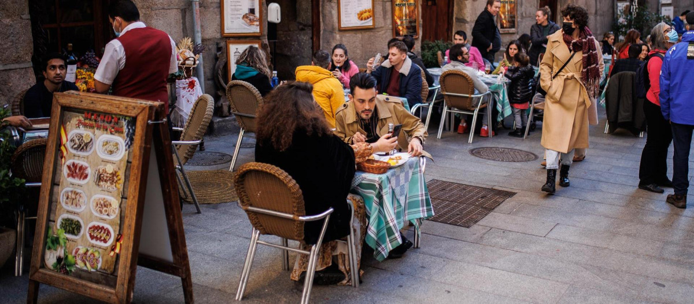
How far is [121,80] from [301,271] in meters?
1.86

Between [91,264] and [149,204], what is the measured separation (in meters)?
0.43

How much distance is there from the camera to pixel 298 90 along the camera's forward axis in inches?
151

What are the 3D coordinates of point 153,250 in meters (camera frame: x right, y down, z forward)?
(-1.09, 0.56, 3.80)

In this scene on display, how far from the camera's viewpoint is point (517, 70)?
8.97m

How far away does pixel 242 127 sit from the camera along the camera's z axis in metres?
6.99

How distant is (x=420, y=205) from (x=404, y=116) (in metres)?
0.73

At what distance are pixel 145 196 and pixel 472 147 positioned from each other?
5.47 meters

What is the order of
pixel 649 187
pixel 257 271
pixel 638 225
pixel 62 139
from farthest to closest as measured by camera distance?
pixel 649 187 → pixel 638 225 → pixel 257 271 → pixel 62 139

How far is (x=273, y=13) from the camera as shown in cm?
958

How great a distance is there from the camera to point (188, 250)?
15.7ft

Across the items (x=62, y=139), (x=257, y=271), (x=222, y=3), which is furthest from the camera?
(x=222, y=3)

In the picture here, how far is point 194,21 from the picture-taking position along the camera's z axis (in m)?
8.54

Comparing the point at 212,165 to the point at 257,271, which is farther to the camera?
the point at 212,165

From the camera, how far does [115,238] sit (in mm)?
3498

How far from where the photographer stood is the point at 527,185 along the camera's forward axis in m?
6.71

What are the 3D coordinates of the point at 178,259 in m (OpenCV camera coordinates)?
(-0.93, 0.59, 3.71)

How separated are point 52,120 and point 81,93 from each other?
0.23m

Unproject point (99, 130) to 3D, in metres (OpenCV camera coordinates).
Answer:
(-1.31, -0.11, 3.54)

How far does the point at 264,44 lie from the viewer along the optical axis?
9.54 m

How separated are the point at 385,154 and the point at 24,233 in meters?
2.45

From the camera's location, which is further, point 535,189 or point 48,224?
point 535,189

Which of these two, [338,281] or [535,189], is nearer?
[338,281]
